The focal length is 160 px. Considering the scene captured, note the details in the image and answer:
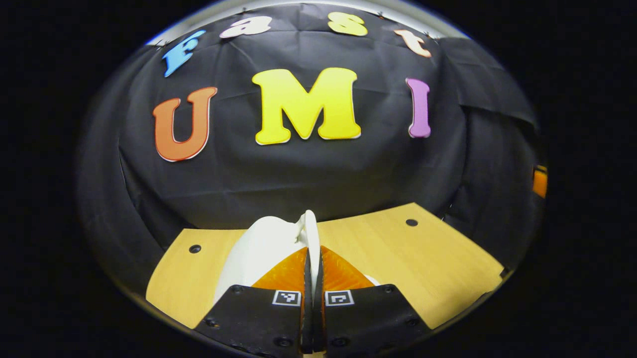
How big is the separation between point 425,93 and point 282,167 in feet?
2.358

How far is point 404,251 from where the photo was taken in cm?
39.1

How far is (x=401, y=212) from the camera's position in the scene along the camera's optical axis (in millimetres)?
612

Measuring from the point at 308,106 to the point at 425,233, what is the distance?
0.633 m

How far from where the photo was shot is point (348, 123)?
1.556 feet

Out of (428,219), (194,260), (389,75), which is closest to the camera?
(194,260)

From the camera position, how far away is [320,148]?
48.8 cm

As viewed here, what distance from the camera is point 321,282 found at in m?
0.079

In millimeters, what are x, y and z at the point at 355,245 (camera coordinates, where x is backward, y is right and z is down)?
(-455, 118, 223)

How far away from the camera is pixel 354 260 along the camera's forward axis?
39.2cm

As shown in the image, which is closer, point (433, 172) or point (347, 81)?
point (347, 81)

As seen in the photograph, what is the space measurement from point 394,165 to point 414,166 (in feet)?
0.416

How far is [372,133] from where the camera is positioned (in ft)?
1.647

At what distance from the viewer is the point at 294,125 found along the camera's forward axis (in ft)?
1.470

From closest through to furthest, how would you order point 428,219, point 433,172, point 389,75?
point 389,75, point 428,219, point 433,172

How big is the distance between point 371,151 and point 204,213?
67.3 cm

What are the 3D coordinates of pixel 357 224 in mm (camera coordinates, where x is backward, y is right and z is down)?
(-558, 149, 178)

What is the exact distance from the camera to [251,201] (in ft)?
1.684

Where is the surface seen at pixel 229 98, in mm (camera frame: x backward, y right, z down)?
(-387, -281, -305)

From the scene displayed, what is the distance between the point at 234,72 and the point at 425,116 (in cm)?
77.0

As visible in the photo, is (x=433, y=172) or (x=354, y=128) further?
(x=433, y=172)

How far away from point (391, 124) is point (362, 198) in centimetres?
33.9

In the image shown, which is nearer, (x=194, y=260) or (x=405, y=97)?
(x=194, y=260)
